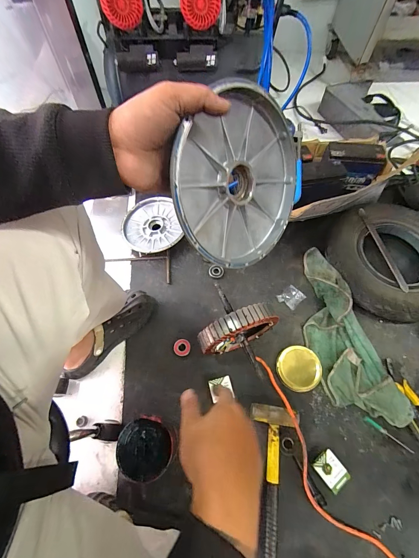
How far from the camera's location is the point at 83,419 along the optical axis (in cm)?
67.8

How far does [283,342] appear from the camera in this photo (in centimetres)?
75.9

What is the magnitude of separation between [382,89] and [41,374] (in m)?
1.650

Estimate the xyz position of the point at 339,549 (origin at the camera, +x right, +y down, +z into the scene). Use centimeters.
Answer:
(27.3, 56.8, 56.0)

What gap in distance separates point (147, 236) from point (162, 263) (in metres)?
0.103

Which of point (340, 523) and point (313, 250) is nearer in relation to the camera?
point (340, 523)

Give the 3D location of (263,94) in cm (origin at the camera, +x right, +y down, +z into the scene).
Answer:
(6.9, -23.3, 33.9)

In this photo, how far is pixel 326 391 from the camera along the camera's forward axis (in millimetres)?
699

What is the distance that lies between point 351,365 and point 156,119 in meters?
0.735

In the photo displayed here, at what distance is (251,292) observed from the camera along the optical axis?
2.751ft

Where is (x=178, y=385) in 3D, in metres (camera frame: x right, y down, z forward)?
(-0.081, 0.279, 0.704)

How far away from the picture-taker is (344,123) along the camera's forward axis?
1.087 metres

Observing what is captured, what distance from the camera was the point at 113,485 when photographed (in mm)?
614

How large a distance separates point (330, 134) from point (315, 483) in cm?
125.1

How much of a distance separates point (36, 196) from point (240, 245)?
264 millimetres

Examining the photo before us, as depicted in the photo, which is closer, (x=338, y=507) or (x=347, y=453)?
(x=338, y=507)

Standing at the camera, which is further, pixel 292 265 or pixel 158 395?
pixel 292 265

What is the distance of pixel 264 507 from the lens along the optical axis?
580 millimetres

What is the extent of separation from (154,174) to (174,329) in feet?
1.772

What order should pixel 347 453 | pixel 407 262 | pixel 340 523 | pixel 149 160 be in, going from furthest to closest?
pixel 407 262 > pixel 347 453 > pixel 340 523 > pixel 149 160

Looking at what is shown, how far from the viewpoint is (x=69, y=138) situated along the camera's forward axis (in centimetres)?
26.4

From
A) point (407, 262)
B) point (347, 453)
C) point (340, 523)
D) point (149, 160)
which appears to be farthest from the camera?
point (407, 262)

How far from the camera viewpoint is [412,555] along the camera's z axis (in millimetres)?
552
